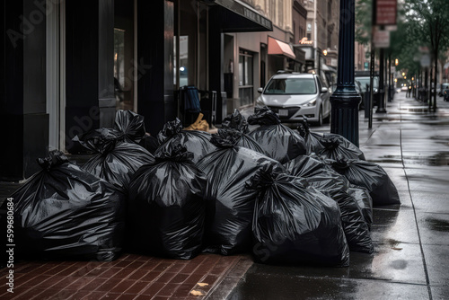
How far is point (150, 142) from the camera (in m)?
6.72
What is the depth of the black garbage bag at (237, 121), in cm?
637.9
